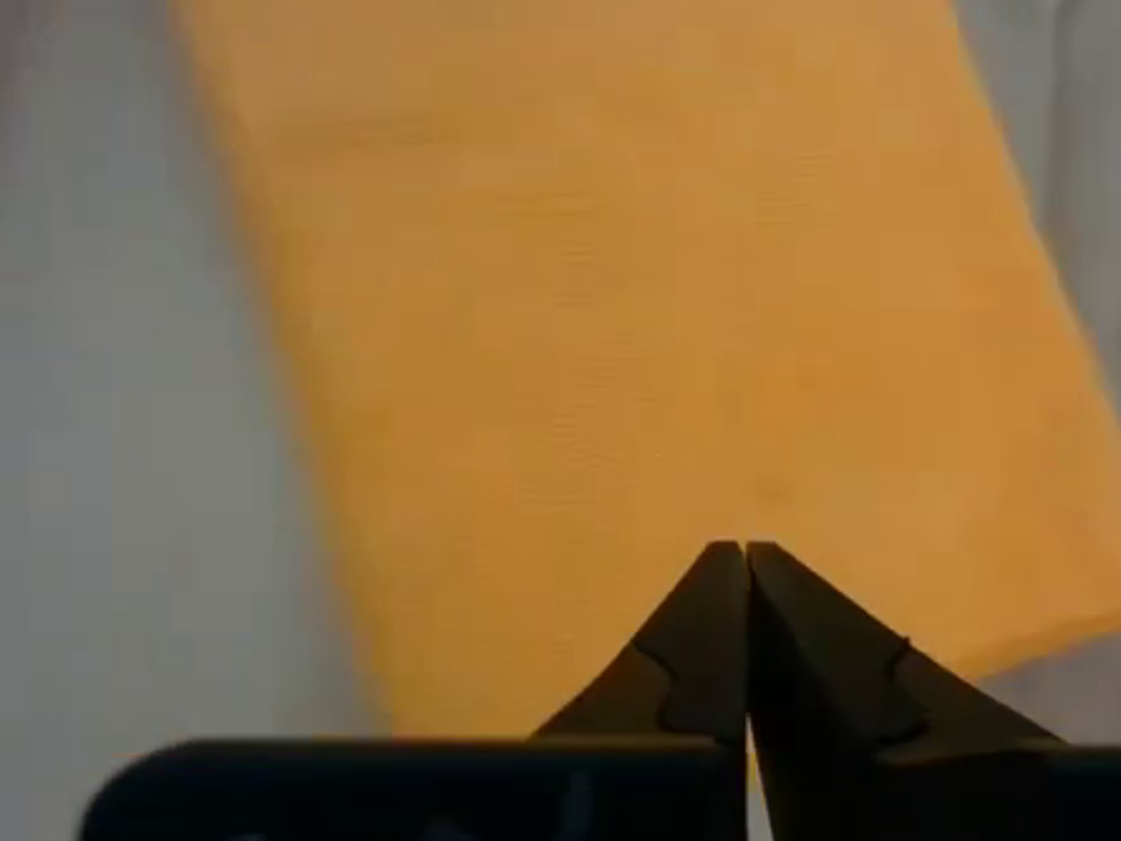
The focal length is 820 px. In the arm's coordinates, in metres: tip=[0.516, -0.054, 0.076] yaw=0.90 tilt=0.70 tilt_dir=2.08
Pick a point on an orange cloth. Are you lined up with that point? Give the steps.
Orange cloth: at (671, 318)
Spot straight below the gripper: (627, 630)
Offset right in the image ≈ 0.008 m
Offset up in the image ≈ 0.072 m
Image right, in the arm's axes = (cos(yaw), sin(yaw)) = (cos(0.90), sin(0.90)) = (0.622, 0.783)
Image up, in the arm's axes = (-sin(yaw), cos(yaw)) = (-0.783, 0.622)
Move = offset right × image right + offset up × image up = 0.008 × (0.622, 0.783) + 0.072 × (-0.783, 0.622) = (-0.051, 0.051) m
New position = tip + move = (0.516, -0.054) + (-0.051, 0.051) = (0.465, -0.003) m
Length of the move = √((-0.051)² + 0.051²) = 0.072 m
Lined up (within 0.02 m)? 0.072 ≥ 0.02, so no
